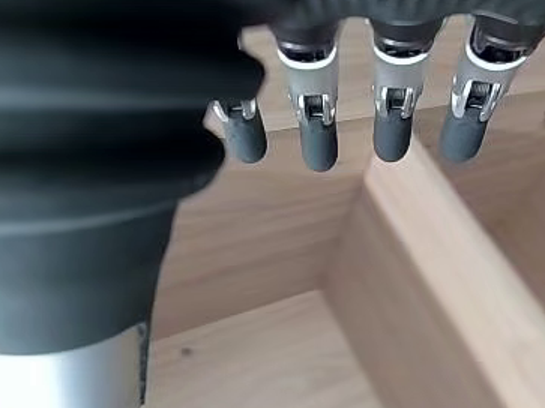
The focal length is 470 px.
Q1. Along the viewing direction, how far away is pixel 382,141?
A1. 20.9 cm

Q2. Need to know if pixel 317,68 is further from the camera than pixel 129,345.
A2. Yes

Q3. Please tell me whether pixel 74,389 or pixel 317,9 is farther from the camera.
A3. Pixel 317,9

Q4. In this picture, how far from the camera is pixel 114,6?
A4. 5.0 cm

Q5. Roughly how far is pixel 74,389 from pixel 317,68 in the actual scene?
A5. 13.3 cm

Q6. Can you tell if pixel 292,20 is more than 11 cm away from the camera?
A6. No

